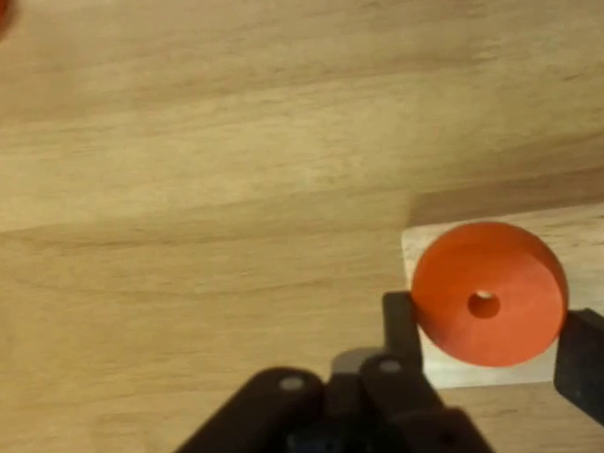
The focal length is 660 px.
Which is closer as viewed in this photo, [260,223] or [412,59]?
[412,59]

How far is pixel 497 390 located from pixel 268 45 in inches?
5.46

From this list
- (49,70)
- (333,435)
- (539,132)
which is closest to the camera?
(333,435)

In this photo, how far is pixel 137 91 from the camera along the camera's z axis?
24.0 centimetres

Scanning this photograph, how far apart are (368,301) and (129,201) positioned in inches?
3.76

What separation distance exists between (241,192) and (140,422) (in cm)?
10.3

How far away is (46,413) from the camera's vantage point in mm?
277

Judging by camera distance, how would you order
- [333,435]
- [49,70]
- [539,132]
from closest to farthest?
[333,435] → [539,132] → [49,70]

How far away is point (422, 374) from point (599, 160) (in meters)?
0.111

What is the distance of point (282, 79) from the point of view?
222 mm

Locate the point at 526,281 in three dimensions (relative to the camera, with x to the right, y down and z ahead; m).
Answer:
(0.052, 0.013, 0.147)

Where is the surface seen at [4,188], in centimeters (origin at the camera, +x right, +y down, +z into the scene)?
(-11.3, -1.4, 26.5)

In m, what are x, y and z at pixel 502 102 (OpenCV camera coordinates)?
(0.062, -0.039, 0.200)

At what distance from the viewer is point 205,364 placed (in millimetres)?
250

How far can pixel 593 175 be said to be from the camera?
0.194 metres

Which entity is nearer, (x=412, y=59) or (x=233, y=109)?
(x=412, y=59)

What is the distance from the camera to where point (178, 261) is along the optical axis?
9.68 inches

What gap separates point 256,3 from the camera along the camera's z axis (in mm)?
221

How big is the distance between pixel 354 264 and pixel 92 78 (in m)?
0.114

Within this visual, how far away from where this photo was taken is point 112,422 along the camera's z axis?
0.268m

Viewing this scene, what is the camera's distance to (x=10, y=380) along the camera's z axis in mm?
280

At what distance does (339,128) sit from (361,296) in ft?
0.189

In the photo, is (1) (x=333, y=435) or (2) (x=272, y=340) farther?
(2) (x=272, y=340)
